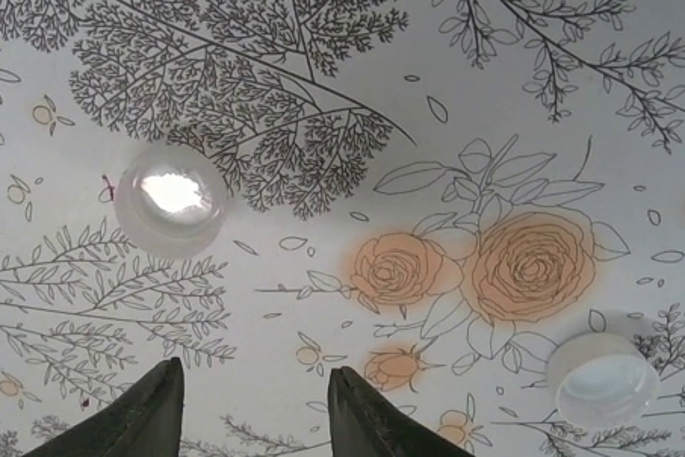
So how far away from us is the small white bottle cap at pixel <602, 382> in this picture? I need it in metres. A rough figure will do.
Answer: about 0.19 metres
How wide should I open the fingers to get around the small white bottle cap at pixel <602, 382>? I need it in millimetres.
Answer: about 33 millimetres
